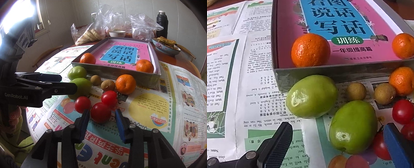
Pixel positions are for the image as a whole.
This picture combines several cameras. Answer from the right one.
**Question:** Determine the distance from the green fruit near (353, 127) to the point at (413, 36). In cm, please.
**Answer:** Close to 20.4 centimetres.

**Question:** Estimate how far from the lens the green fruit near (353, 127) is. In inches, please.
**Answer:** The green fruit near (353, 127) sits about 4.6 inches away.

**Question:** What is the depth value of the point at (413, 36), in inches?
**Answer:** 8.0 inches, roughly.

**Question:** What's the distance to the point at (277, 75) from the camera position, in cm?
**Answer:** Estimated at 14.4 centimetres.

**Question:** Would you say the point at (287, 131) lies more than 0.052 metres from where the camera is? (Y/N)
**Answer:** Y

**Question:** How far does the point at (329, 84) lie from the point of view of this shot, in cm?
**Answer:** That's 13.6 centimetres.

